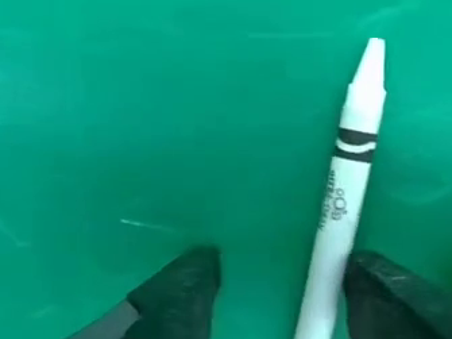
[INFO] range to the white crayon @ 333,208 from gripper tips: 1.9 cm
